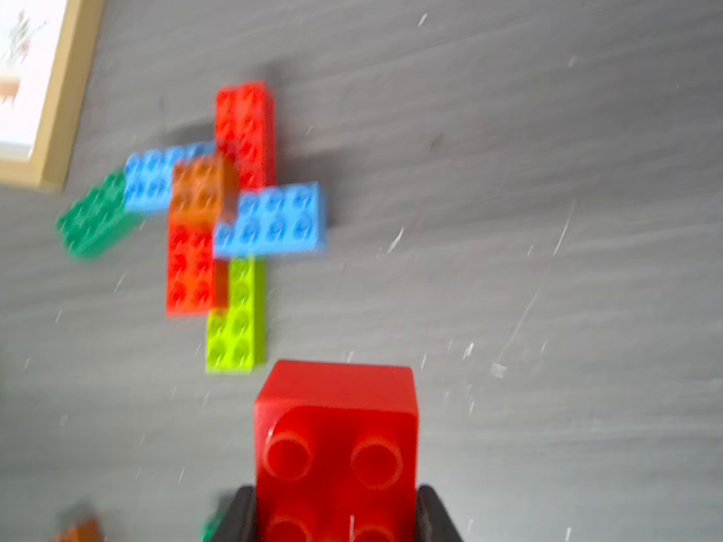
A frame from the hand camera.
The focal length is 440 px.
Operator: depth check: the spot at pixel (x=279, y=472) vs the spot at pixel (x=80, y=463), which is farther
Robot: the spot at pixel (x=80, y=463)
Operator: Depth-wise, the spot at pixel (x=513, y=494) or the spot at pixel (x=189, y=357): which comes first?
Robot: the spot at pixel (x=513, y=494)
Operator: How much distance separates the camera from the spot at pixel (x=620, y=434) in centimeters?
Robot: approx. 23.1 centimeters
Operator: What's the distance to the spot at pixel (x=558, y=10) from the camera position in centimeters?
Robot: approx. 25.8 centimeters
Operator: Any idea how far the spot at pixel (x=279, y=472) is from the spot at pixel (x=80, y=463) in centimeters?
Robot: approx. 31.1 centimeters
